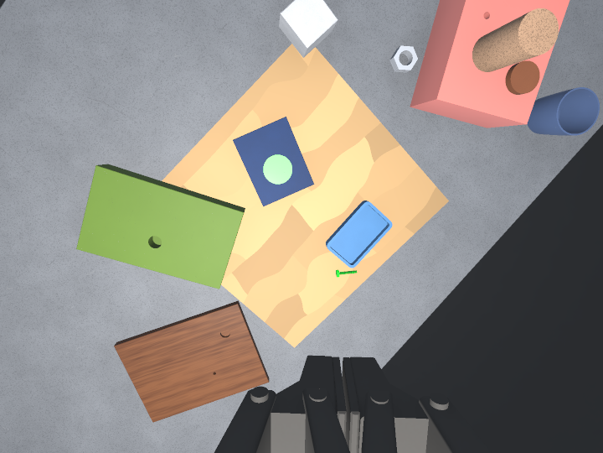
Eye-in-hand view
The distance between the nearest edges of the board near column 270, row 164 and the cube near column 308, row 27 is 7 cm.
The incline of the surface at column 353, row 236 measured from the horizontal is 0 degrees.
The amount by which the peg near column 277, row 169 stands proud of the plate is 1 cm.
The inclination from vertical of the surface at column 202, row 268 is 90 degrees.
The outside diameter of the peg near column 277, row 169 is 3 cm.
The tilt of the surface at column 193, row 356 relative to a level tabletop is 0 degrees.
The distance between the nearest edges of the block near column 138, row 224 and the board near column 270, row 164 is 2 cm.
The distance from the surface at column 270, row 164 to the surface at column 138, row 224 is 17 cm.
